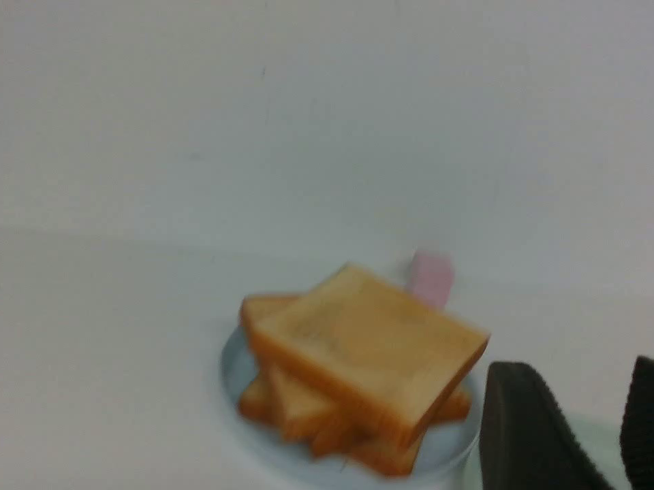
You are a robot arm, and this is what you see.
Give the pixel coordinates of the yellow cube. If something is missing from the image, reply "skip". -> skip
i need the depth for the blurred pink cube
If something is missing from the image, reply "skip". -> 22.2in
